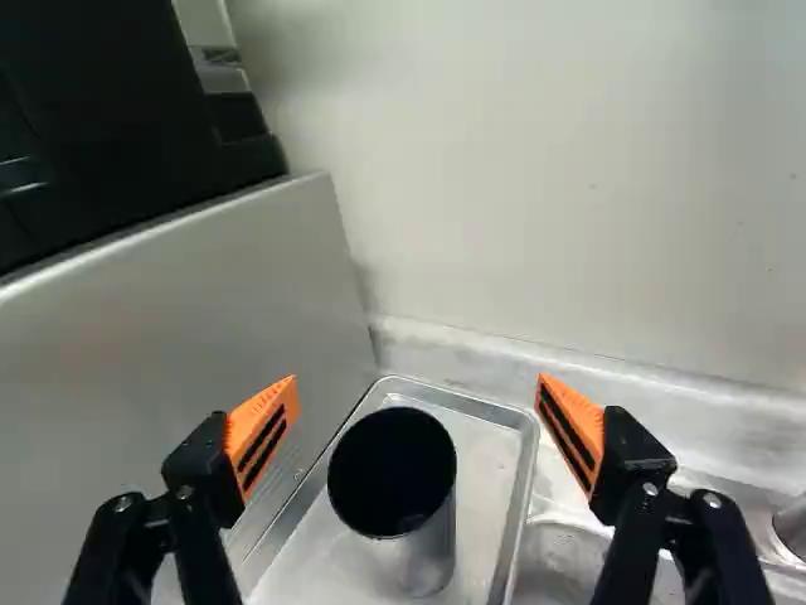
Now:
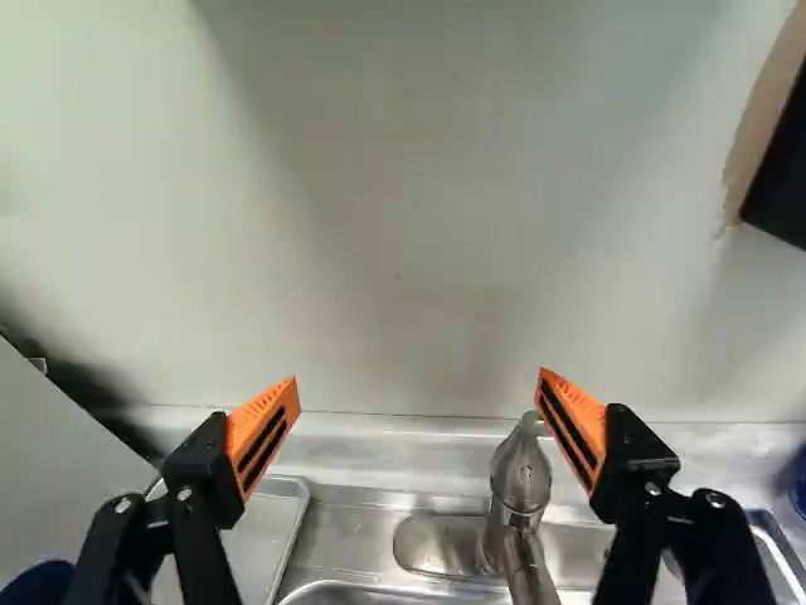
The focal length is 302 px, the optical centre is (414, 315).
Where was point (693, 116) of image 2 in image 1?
out of view
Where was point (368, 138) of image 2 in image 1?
out of view
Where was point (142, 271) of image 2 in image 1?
[469, 157]
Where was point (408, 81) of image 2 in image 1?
out of view
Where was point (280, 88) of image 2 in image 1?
out of view
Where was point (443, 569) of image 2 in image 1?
hidden
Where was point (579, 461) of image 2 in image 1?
on the gripper
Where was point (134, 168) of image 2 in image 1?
[540, 29]
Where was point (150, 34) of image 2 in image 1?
out of view
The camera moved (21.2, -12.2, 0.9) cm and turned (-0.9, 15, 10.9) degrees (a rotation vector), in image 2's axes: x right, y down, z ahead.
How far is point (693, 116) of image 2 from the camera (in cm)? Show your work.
Match in image 1: out of view, so can't triangulate
Depth by eye ≈ 17.4 cm
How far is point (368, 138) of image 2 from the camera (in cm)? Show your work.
Match in image 1: out of view, so can't triangulate
Depth by eye ≈ 20.1 cm
